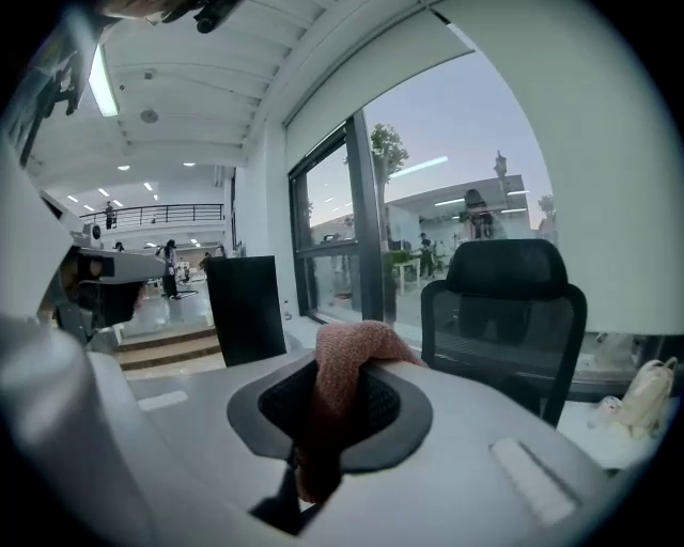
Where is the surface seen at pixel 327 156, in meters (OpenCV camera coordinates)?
(-0.085, -0.938, 1.180)

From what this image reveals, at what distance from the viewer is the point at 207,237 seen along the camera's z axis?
5.723m

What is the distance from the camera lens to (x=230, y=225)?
5680mm

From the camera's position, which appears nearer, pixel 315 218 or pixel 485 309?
pixel 485 309

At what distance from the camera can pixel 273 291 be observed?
38.27 inches

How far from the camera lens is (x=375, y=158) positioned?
0.846 meters

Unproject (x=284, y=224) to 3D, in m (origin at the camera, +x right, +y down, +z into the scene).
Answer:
(-0.549, -0.461, 1.593)

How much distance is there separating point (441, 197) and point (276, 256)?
142.7 centimetres

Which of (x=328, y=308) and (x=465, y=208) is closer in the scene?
(x=465, y=208)

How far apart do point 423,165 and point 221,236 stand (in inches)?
304.69

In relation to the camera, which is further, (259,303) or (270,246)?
(270,246)

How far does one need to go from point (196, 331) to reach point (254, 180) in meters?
2.115

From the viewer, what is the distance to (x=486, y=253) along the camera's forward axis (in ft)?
1.275

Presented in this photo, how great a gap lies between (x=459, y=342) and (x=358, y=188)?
0.932 meters

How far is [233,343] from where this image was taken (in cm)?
79.8

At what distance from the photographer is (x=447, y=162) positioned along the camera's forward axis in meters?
0.556

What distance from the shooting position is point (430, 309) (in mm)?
496
